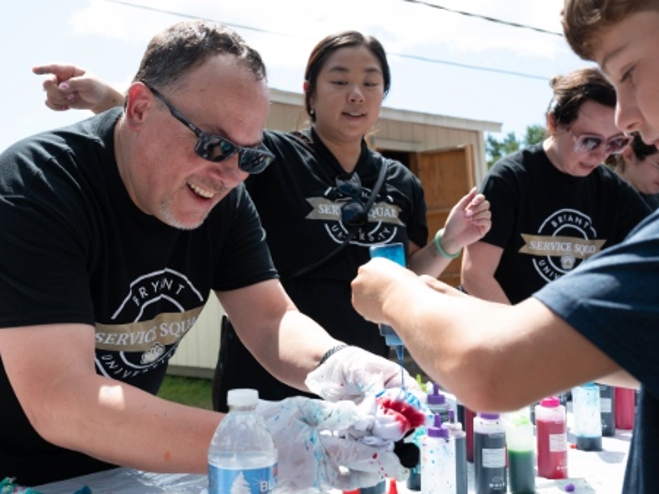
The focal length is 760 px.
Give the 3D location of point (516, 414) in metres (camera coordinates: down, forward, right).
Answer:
(0.50, 2.24, 0.56)

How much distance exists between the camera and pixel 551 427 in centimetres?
224

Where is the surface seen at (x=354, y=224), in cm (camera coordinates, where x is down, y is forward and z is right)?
(-10, 337, 11)

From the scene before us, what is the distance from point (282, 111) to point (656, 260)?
915 centimetres

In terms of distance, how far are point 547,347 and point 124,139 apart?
162 centimetres

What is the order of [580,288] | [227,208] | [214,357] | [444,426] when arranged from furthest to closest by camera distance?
[214,357]
[227,208]
[444,426]
[580,288]

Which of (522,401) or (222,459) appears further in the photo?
(222,459)

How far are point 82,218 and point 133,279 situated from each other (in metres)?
0.26

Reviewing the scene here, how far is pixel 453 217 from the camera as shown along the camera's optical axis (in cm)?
341

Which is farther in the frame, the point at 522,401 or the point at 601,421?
the point at 601,421

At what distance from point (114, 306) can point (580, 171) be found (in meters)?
2.32

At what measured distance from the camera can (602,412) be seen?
266cm

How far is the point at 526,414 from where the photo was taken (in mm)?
2301

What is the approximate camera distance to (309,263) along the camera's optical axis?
3293 millimetres

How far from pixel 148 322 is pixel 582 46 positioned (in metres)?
1.49

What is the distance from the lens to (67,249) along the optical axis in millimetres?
1982

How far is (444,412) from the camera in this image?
2.33 meters

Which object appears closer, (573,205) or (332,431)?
(332,431)

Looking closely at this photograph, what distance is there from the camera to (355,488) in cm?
182

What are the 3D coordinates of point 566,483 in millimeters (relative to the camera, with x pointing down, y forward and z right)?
(680, 2159, 682)

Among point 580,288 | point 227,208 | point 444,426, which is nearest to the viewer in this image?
point 580,288

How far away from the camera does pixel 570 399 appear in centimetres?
297

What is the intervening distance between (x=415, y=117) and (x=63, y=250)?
1104 centimetres
